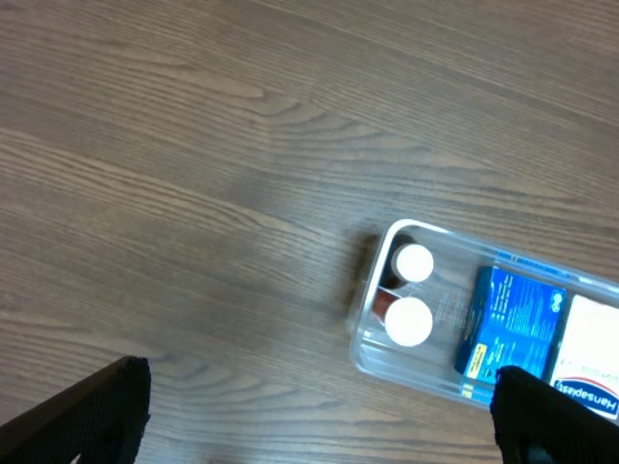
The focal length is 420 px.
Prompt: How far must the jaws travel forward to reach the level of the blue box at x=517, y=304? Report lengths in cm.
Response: 27.1 cm.

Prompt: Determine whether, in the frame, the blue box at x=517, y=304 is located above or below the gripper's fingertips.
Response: Above.

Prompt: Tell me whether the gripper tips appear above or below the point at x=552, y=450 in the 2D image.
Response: Above.

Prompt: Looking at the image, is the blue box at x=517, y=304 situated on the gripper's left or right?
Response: Right.

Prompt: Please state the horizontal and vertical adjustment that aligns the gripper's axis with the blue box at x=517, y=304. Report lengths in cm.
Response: Right 19.5 cm / down 17.4 cm.

